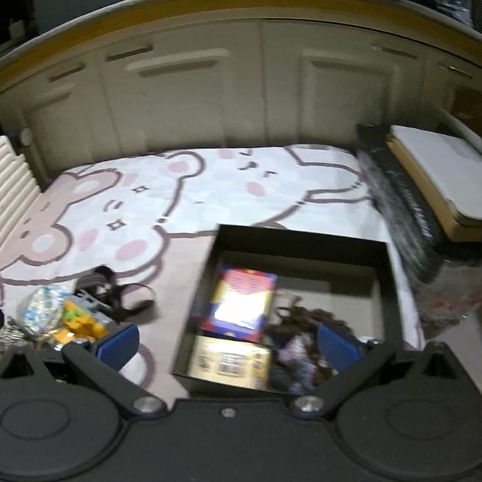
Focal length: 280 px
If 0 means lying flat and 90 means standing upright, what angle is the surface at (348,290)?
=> 4°
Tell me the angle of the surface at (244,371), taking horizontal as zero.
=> 4°
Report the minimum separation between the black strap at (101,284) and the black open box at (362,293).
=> 6.9 cm
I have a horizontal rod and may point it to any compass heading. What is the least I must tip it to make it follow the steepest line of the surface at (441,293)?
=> 88°
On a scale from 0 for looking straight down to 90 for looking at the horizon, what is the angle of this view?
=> 44°
